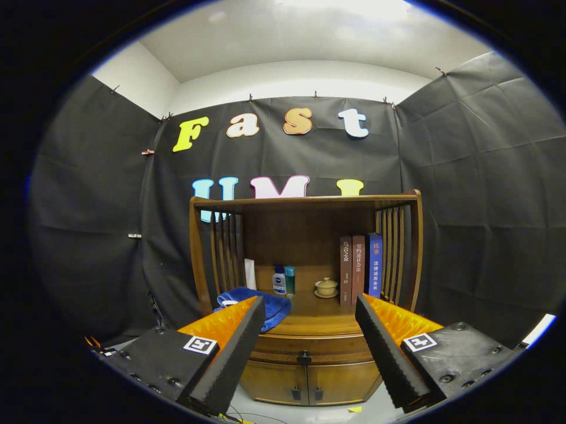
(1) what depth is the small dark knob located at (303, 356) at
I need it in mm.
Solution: around 342mm
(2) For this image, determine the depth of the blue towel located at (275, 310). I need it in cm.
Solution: around 45.8cm
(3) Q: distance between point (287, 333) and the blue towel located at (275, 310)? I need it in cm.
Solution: around 8.8cm
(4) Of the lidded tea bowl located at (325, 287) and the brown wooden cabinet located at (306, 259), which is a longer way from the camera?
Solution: the brown wooden cabinet
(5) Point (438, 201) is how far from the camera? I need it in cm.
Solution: around 75.3cm
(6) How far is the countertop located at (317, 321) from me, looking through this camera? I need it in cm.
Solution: around 43.9cm
